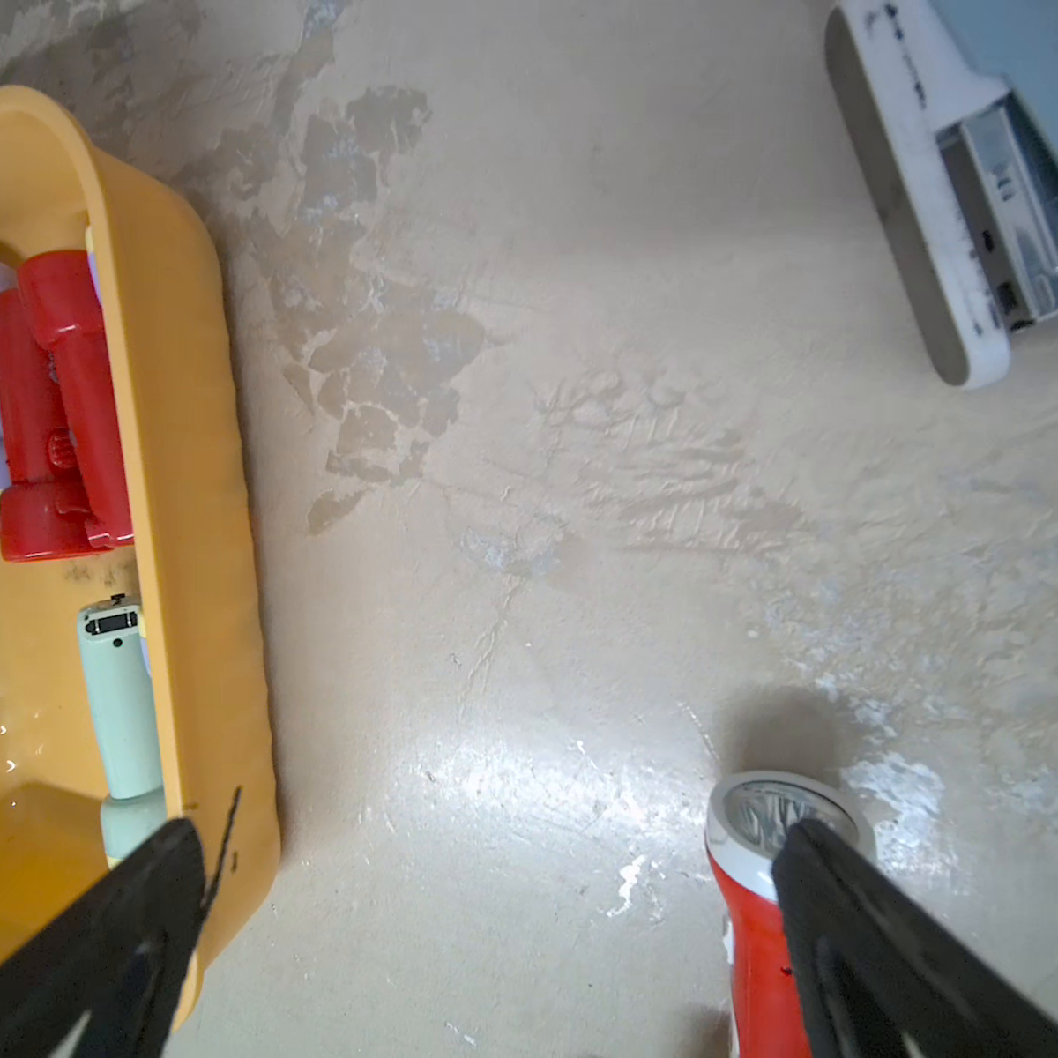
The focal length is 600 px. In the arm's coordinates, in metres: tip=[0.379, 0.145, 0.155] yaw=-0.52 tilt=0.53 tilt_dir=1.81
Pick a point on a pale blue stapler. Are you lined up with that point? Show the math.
Pale blue stapler: pixel (1029, 200)
Spot straight below the gripper: (638, 637)
Error right in the image ~ 0.099 m
Error up in the image ~ 0.123 m
Image right, in the arm's axes = (cos(yaw), sin(yaw)) = (cos(-0.52), sin(-0.52)) = (0.868, -0.497)
Image up, in the arm's axes = (-sin(yaw), cos(yaw)) = (0.497, 0.868)
Move = error right * image right + error up * image up = 0.099 * (0.868, -0.497) + 0.123 * (0.497, 0.868) = (0.147, 0.058) m
Target = tip + move = (0.379, 0.145) + (0.147, 0.058) = (0.526, 0.203) m
Length of the move = sqrt(0.147**2 + 0.058**2) = 0.158 m
Lined up (within 0.02 m)? 0.158 >= 0.02, so no
